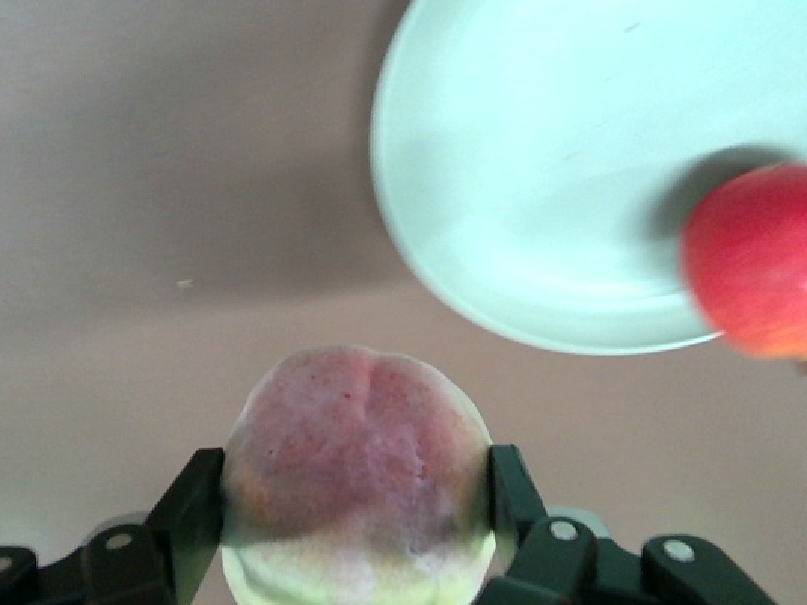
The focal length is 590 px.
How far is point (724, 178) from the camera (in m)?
0.262
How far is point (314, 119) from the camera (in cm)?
26.2
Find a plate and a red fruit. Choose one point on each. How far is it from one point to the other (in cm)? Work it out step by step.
Plate: pixel (608, 52), depth ≈ 23.3 cm
Red fruit: pixel (779, 243), depth ≈ 21.7 cm
Gap in the image plane ≈ 9.7 cm
Depth gap = 23.3 − 21.7 = 1.6 cm
Total distance = √(gap in the image plane² + depth gap²) = √(9.7² + 1.6²) = 9.8 cm
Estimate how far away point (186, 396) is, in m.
0.386
